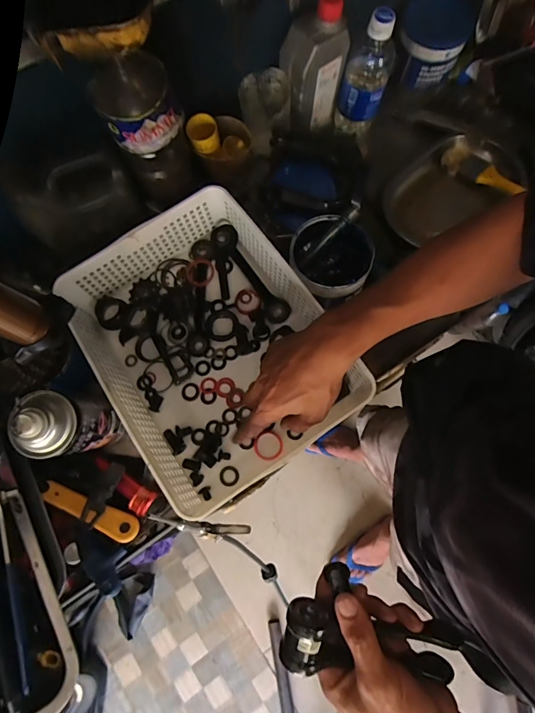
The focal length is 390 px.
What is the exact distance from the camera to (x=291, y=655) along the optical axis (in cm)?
30.9

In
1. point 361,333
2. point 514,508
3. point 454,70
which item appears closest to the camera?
point 514,508

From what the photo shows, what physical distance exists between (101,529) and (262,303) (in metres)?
0.336

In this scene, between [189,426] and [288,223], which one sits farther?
[288,223]

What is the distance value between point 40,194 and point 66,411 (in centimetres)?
23.0

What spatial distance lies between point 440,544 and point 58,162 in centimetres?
55.6

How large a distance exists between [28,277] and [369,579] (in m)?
1.229

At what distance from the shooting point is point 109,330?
0.533 metres

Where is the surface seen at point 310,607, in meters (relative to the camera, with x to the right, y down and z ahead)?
(0.036, 0.209, 0.327)

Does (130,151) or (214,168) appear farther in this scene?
(214,168)

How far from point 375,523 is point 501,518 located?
42.11 inches

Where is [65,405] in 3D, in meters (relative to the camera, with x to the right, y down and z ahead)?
(-0.191, 0.046, 0.372)

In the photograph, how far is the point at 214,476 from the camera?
1.546 feet

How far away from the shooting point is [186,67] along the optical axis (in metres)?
0.537

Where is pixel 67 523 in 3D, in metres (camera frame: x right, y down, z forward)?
(-0.239, 0.199, 0.468)

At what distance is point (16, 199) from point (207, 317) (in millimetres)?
242

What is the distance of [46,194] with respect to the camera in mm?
413

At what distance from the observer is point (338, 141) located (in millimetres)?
581

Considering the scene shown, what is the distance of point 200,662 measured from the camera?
3.873 ft

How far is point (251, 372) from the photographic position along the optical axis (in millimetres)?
505

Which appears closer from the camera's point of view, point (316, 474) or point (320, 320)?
point (320, 320)

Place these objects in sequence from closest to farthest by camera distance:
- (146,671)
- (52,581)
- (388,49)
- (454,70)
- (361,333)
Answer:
(361,333) → (52,581) → (388,49) → (454,70) → (146,671)

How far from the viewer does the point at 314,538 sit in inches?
49.08
